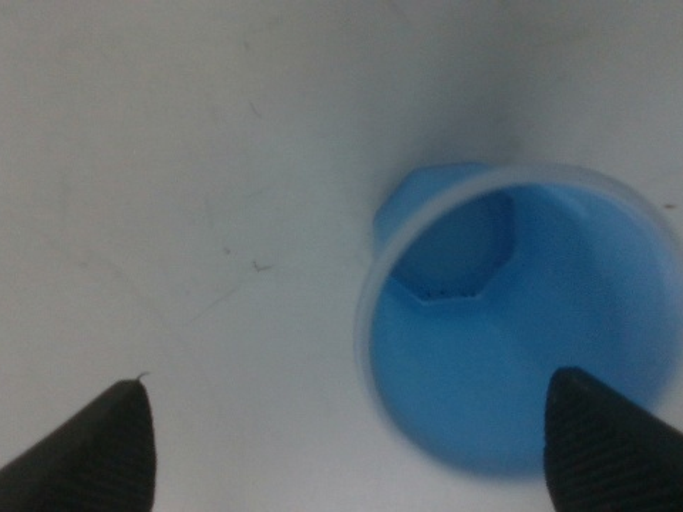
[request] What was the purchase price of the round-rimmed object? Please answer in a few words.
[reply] Cannot be determined from the photo.
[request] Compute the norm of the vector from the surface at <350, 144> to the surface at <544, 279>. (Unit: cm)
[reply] 7 centimeters
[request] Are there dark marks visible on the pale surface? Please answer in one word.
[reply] Yes
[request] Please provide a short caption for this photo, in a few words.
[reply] Blue cup on a scuffed white surface
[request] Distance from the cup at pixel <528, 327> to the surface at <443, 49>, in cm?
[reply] 9 centimeters
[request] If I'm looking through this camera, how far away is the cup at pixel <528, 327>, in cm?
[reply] 20 centimeters
